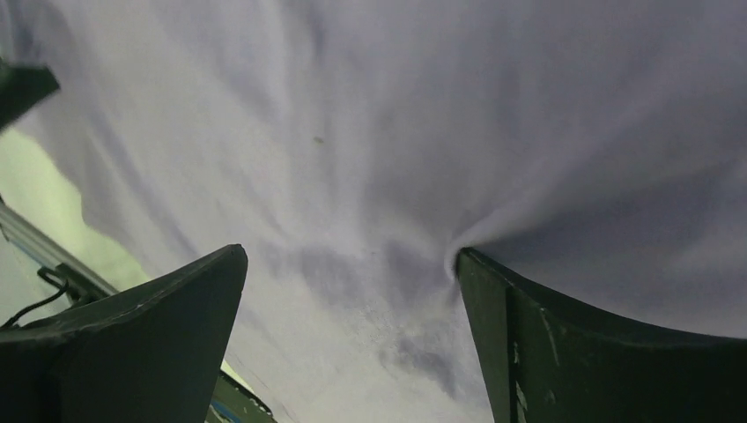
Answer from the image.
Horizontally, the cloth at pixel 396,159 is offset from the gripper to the right.
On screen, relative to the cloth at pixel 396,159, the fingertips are lower.
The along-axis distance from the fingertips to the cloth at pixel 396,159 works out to 2.7 cm.
